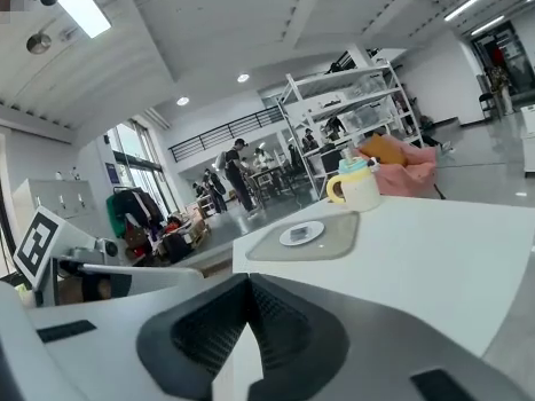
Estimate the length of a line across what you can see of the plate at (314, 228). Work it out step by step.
Physical size ≈ 15.9 cm
Edge pixels: (279, 239), (325, 227)
Size in pixels = sqrt((325 - 279)^2 + (239 - 227)^2) = 48 px
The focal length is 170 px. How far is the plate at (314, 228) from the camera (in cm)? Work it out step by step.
Distance from the camera = focal length * physical size / size in pixels = 170 * 15.9 / 48 = 56.3 cm
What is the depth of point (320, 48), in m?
2.391
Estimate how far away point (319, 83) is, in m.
1.992
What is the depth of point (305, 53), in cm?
239.1
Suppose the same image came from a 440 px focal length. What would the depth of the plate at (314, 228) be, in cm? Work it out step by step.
Distance from the camera = focal length * physical size / size in pixels = 440 * 15.9 / 48 = 145.8 cm
